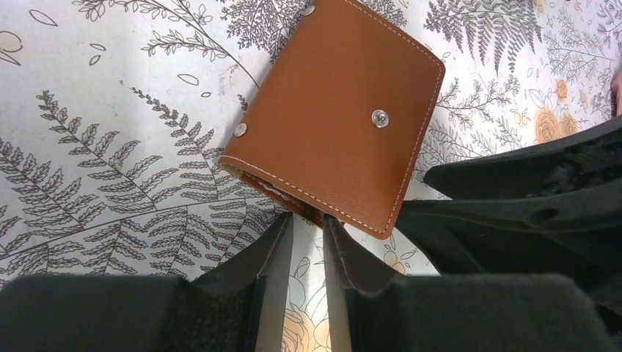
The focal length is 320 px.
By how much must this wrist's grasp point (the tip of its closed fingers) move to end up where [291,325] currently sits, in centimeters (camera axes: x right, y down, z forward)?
(-0.8, 5.1, 0.0)

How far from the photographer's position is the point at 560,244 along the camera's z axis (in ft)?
0.351

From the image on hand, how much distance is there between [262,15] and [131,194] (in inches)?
4.05

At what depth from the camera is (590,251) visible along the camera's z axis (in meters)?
0.099

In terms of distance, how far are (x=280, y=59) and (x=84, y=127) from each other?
0.083 m

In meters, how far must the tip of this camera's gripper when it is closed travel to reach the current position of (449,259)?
0.072

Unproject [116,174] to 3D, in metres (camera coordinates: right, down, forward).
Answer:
(-0.075, -0.002, 0.120)

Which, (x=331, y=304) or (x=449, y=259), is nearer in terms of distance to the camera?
(x=331, y=304)

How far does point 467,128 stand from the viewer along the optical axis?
225mm

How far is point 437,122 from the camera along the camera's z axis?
210 mm

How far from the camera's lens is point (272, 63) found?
6.09 inches

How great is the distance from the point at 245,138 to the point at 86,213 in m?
0.064

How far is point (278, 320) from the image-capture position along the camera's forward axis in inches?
4.09

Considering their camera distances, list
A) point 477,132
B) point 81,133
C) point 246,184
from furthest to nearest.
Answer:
point 477,132 > point 246,184 > point 81,133

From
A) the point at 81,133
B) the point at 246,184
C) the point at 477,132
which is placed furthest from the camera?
the point at 477,132

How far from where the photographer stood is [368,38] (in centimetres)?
15.5

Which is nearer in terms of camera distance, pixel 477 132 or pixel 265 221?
pixel 265 221

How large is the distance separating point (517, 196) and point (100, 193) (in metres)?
0.191

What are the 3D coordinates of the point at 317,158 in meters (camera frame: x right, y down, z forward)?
(0.002, -0.009, 0.135)

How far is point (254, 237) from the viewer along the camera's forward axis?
0.144m

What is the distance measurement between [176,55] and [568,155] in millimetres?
176

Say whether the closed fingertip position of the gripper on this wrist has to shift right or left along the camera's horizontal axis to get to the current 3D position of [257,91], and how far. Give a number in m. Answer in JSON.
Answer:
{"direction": "left", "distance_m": 0.024}

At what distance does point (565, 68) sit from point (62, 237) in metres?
0.408

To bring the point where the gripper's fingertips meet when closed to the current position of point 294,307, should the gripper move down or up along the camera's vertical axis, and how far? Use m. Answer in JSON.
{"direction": "down", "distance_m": 0.043}

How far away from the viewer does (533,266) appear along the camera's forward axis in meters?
0.121

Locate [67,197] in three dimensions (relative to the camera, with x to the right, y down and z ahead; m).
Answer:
(-0.088, 0.007, 0.112)

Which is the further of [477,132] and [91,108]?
[477,132]
